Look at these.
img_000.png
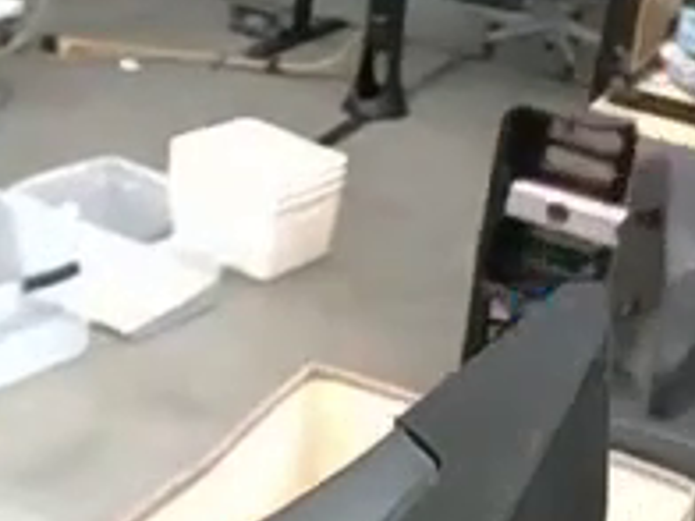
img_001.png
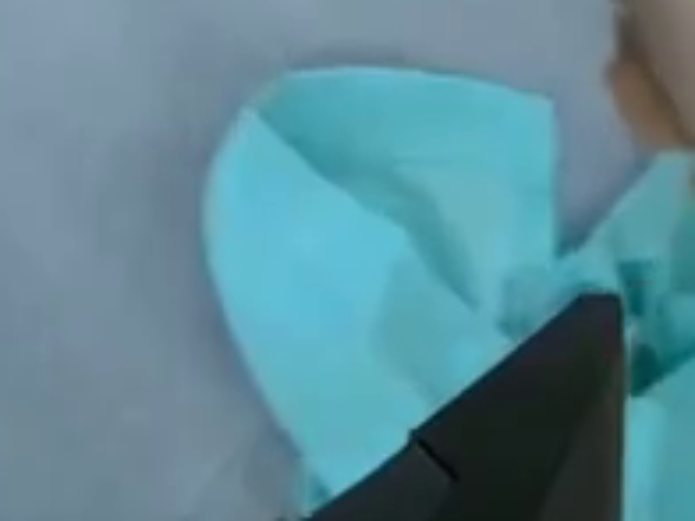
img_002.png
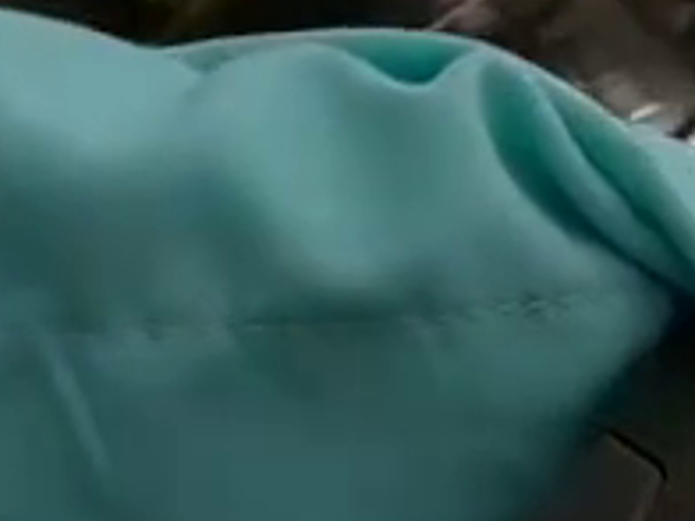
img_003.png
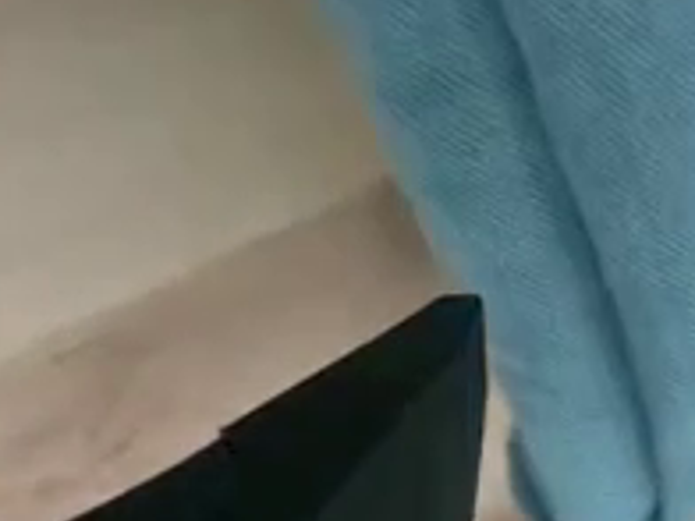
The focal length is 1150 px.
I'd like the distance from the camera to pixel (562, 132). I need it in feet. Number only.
0.4
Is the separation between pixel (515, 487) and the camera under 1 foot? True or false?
true
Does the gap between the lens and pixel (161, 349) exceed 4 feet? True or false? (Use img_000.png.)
true
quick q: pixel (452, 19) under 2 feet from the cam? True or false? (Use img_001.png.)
true
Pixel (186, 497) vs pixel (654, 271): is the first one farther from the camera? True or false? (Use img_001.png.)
false
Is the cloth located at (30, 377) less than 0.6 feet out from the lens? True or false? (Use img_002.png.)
true
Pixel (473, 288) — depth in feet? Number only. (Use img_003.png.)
0.5
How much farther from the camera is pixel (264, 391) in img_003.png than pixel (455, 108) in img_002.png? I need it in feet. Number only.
0.4
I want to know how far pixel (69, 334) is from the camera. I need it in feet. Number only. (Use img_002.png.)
0.4
